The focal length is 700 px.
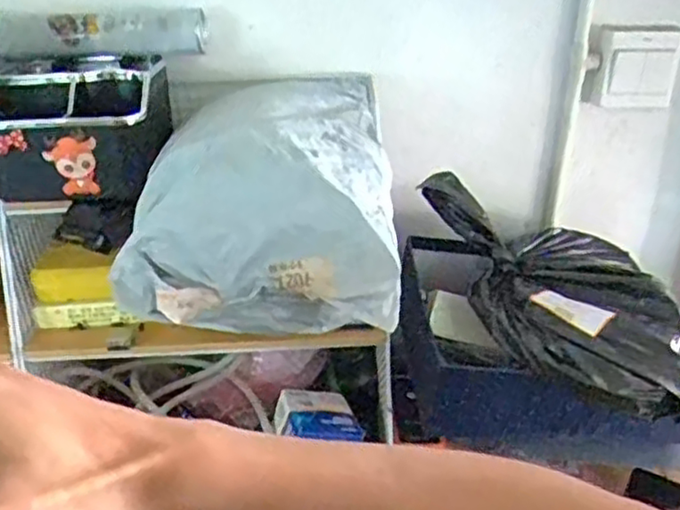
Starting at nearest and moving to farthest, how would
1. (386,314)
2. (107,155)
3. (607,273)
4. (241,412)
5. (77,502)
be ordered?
(77,502) < (386,314) < (107,155) < (607,273) < (241,412)

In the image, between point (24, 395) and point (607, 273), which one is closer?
point (24, 395)

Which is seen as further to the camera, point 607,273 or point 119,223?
point 607,273

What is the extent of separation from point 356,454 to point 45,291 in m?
0.556

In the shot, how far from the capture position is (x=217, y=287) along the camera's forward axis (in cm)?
58.4

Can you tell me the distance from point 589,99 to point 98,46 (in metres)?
0.567

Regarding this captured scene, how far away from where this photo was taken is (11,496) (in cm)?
23.7

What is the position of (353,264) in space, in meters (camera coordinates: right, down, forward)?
(0.011, 0.008, 0.570)

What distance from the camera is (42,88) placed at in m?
0.691

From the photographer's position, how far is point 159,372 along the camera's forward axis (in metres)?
0.957

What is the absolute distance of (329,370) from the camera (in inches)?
35.79

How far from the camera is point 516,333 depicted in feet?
2.303

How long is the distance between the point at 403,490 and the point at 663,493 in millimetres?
613

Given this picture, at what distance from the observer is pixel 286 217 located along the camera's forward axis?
58.2cm

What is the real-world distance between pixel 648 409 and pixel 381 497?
0.411 metres

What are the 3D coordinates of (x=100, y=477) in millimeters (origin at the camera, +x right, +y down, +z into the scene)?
(-91, 85, 266)

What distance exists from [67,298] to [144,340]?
10.5cm

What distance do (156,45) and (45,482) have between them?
1.996ft

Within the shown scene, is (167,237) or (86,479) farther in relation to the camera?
(167,237)

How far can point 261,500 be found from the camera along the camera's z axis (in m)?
0.298

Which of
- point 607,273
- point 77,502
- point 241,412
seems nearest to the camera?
point 77,502

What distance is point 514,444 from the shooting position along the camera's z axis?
765 millimetres

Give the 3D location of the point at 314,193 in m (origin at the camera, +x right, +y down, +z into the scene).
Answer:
(-0.022, -0.052, 0.584)
